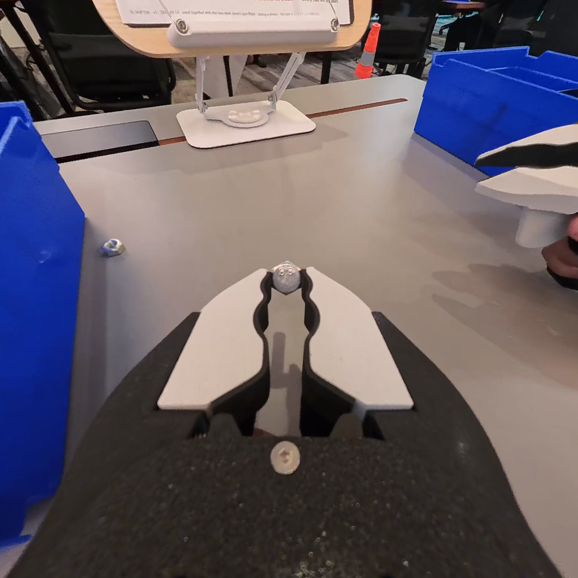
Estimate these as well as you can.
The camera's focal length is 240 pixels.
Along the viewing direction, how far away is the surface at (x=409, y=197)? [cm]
31.6 centimetres.
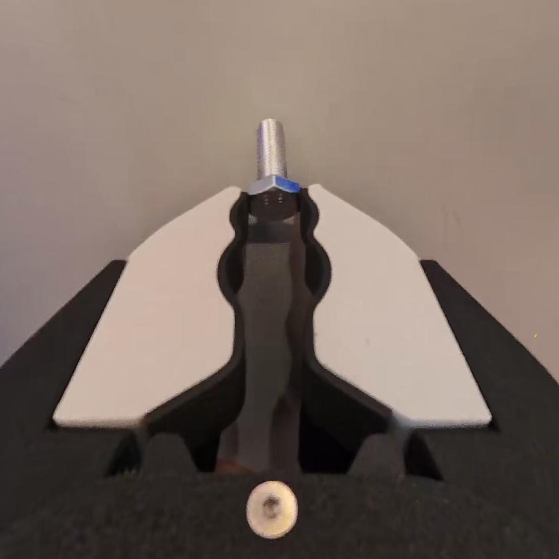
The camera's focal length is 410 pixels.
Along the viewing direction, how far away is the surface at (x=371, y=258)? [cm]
9.6 centimetres.
